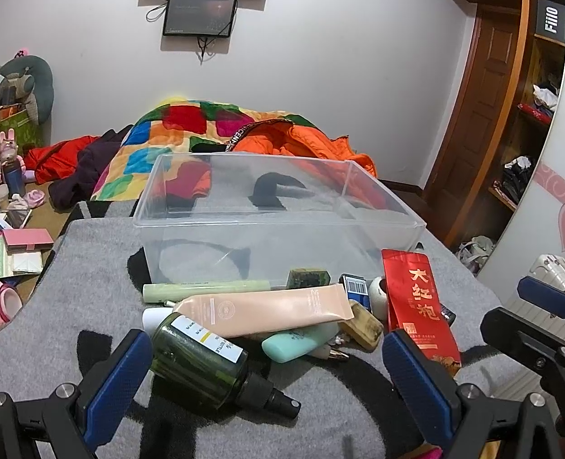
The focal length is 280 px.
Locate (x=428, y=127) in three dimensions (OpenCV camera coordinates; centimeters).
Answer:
(132.1, -93.6, 214.7)

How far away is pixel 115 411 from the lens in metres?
0.06

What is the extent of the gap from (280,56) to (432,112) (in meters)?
1.42

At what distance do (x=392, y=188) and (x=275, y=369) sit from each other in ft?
8.37

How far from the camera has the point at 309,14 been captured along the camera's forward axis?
1.41 metres

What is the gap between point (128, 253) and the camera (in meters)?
0.25

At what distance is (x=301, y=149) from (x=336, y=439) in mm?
585

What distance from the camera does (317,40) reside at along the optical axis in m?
1.54

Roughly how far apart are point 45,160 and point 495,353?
144.2cm

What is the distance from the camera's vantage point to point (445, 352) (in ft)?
0.56

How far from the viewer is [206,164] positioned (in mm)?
324

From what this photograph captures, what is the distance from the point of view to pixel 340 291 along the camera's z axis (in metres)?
0.19

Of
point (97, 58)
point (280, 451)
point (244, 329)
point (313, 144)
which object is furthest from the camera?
point (97, 58)

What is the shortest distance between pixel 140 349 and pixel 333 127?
6.904 feet

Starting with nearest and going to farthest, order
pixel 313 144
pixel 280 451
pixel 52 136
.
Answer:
pixel 280 451
pixel 313 144
pixel 52 136

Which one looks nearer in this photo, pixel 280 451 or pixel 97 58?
pixel 280 451

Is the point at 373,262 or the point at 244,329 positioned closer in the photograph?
the point at 244,329

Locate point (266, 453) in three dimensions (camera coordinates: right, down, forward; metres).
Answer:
(-0.007, 0.128, 0.121)

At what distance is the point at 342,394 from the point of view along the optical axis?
6.49 inches

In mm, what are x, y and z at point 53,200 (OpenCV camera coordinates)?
(-750, -116, 686)

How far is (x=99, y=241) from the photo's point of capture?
256 mm

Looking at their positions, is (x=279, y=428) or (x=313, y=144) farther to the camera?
(x=313, y=144)

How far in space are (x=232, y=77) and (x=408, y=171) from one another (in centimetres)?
175.6
